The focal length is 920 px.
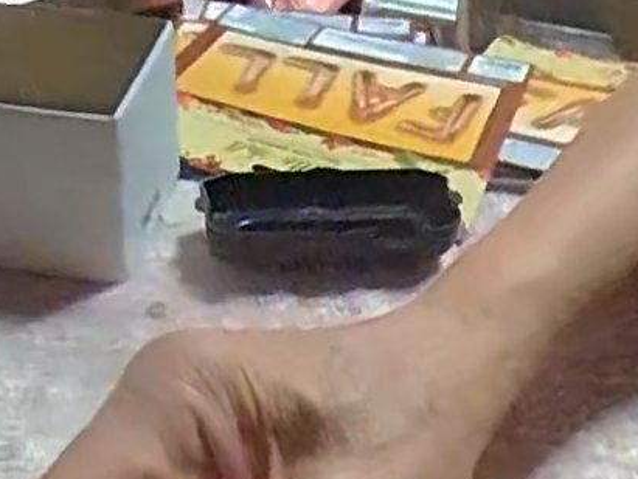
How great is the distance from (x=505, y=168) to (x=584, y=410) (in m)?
0.153

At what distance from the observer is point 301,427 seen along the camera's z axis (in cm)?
20.8

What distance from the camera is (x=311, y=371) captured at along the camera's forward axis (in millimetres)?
217

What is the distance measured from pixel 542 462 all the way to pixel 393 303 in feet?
0.317

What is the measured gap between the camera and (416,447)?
0.213 m

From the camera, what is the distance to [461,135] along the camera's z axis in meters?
0.479

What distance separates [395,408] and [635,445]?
0.149 meters

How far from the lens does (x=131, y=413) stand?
0.676ft

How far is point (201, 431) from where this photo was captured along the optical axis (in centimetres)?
20.4

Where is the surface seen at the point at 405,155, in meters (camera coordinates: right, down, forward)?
(0.044, -0.042, 0.464)

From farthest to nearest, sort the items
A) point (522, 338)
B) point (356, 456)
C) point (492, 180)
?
point (492, 180) > point (522, 338) > point (356, 456)

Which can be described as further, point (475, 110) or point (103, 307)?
point (475, 110)

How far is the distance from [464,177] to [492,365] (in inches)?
8.67

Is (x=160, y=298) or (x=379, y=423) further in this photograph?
(x=160, y=298)

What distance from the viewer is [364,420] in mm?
211

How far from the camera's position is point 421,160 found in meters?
0.460

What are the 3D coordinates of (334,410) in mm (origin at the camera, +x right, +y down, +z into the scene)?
(4, 39, 211)

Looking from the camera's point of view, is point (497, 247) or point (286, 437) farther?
point (497, 247)

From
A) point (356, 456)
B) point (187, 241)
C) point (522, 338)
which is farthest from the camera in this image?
point (187, 241)

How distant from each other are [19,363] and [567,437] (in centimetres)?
20.0

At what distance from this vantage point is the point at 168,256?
40.0 centimetres

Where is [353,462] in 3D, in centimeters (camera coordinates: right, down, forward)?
(0.8, 5.0, 20.6)

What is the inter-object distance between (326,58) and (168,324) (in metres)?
0.222
